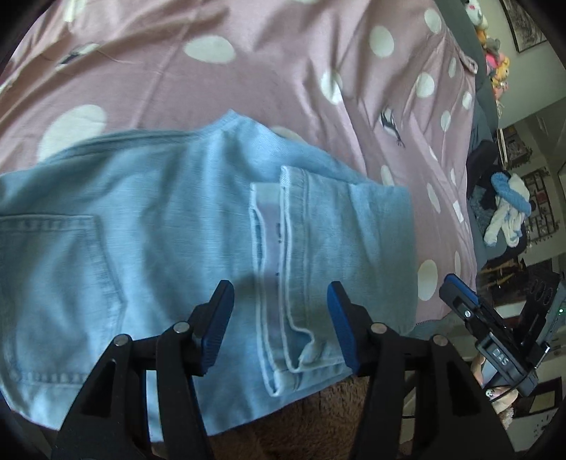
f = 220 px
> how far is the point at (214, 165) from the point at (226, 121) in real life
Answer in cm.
Measured in 3D, the distance from the point at (226, 121) to the point at (214, 165) is 4.3 centimetres.
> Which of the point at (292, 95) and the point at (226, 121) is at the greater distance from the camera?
Of the point at (292, 95) and the point at (226, 121), the more distant from the viewpoint is the point at (292, 95).
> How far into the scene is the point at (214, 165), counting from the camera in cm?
From where the picture was taken, the point at (214, 165) is about 13.9 centimetres away.
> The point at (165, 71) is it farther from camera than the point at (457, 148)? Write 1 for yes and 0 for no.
0
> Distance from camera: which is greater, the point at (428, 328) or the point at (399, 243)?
When the point at (428, 328) and the point at (399, 243) are compared by camera distance, the farther is the point at (428, 328).
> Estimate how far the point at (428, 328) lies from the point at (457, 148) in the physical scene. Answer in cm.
The direct distance between the point at (457, 148) and the point at (428, 328) works out to 60.6 centimetres.
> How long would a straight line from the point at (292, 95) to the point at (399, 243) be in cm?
The point at (292, 95) and the point at (399, 243) are 21.8 centimetres apart.
